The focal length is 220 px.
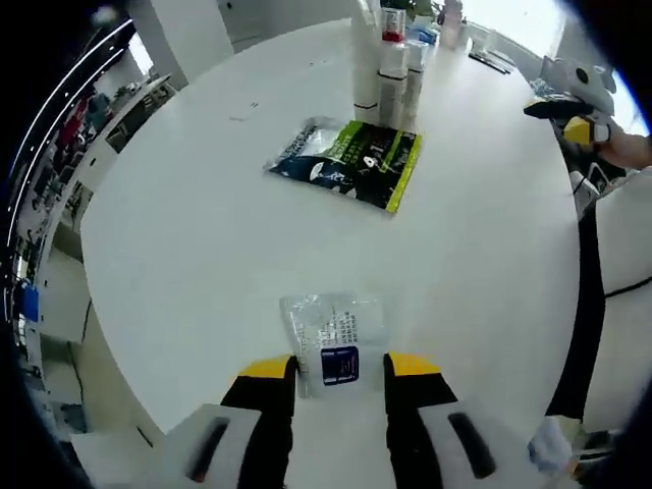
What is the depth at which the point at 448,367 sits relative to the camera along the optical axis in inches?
5.86

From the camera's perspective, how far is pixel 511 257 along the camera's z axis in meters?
0.172

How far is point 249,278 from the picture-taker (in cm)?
19.0

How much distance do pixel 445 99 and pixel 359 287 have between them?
1.191 feet

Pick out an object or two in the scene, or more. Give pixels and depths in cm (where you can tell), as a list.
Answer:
- small clear sachet (332, 336)
- white table (204, 255): 20.3 cm

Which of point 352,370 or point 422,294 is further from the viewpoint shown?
point 422,294

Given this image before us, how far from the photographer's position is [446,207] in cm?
19.6

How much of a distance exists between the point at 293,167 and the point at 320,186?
4.3 centimetres

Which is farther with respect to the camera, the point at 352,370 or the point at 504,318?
the point at 504,318

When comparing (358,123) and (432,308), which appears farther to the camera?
(358,123)

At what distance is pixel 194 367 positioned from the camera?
164mm

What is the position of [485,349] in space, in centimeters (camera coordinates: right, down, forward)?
(13.6, 8.3, 14.9)

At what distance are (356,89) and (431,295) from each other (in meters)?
0.235

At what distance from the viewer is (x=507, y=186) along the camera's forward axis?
0.199 m

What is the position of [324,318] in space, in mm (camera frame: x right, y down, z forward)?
(-6, 34, 119)

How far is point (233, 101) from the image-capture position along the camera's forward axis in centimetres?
31.3

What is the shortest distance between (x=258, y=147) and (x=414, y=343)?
0.289 m

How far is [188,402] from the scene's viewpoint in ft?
0.495
